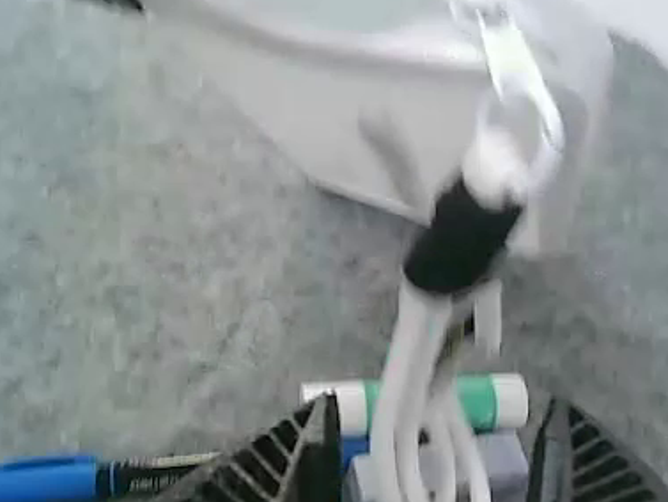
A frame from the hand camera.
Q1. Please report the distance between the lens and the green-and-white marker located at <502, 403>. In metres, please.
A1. about 0.282 m

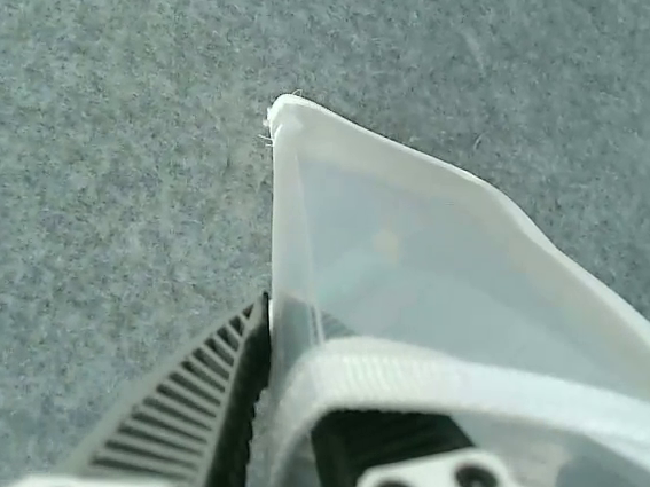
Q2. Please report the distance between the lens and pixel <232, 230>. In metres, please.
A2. about 0.253 m

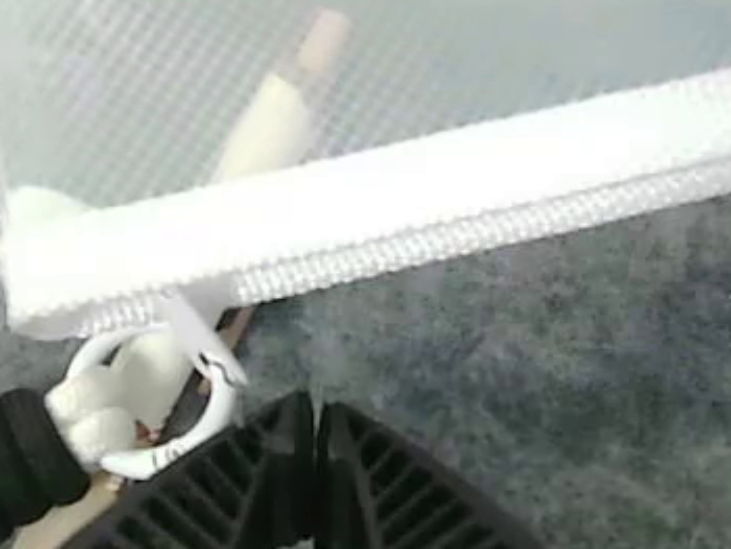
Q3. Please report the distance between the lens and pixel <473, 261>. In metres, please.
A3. about 0.138 m

